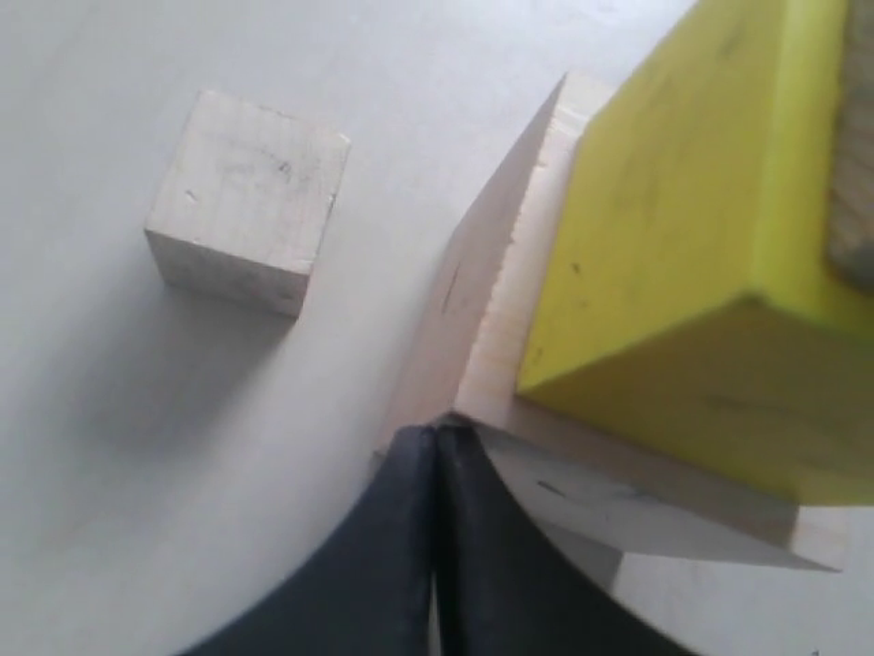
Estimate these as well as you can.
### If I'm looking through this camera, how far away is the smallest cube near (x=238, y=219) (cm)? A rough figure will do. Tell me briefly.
The smallest cube near (x=238, y=219) sits 16 cm from the camera.

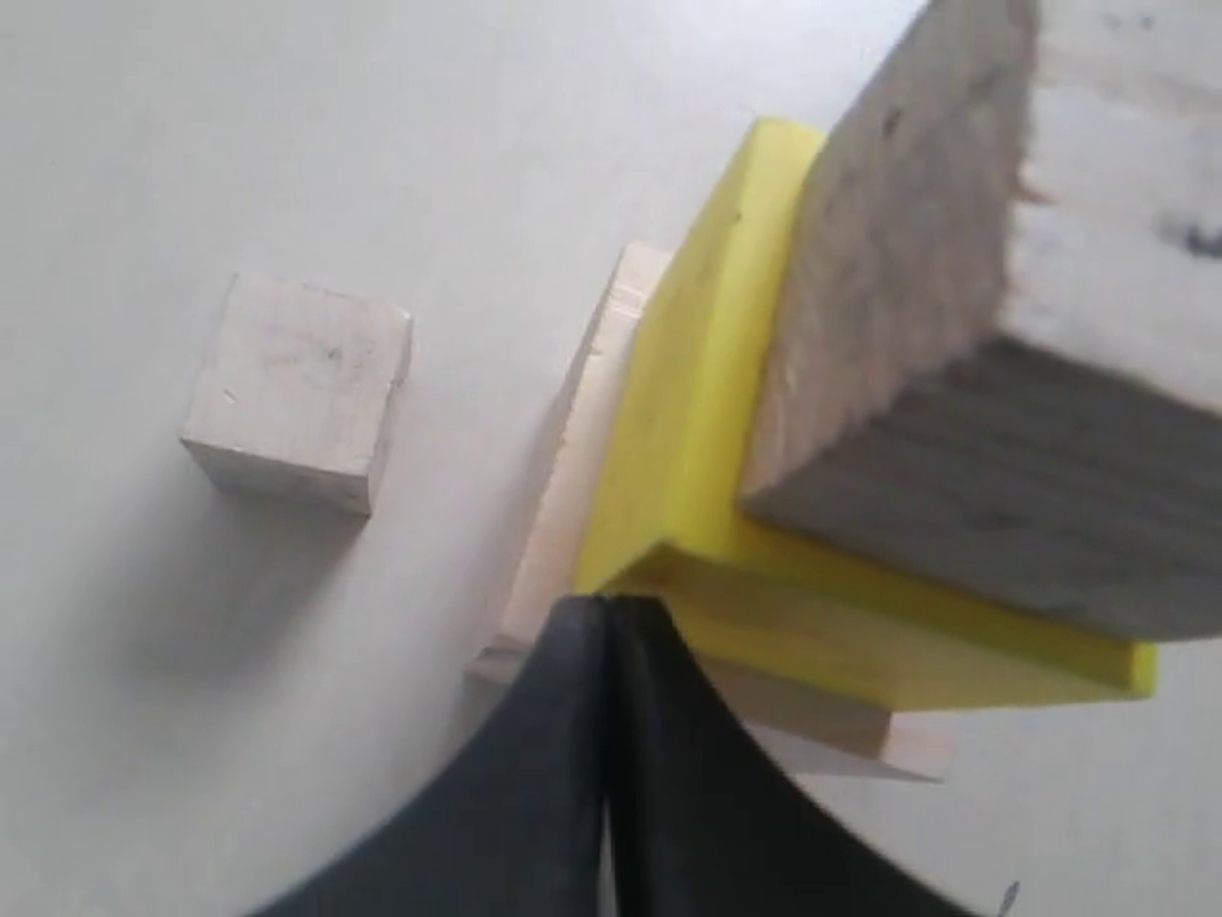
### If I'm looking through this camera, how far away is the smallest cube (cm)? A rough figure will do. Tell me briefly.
The smallest cube sits 20 cm from the camera.

